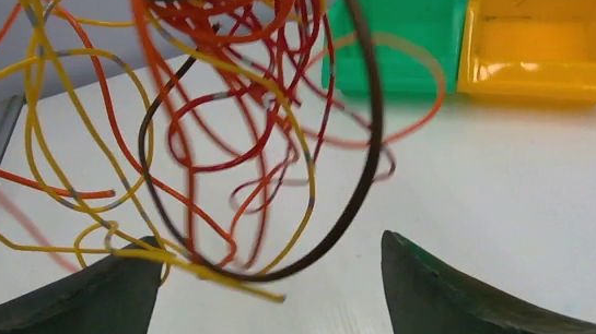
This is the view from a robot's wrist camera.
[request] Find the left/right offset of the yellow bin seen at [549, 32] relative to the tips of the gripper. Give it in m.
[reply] right by 0.278 m
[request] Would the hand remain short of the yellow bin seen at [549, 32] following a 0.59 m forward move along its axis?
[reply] no
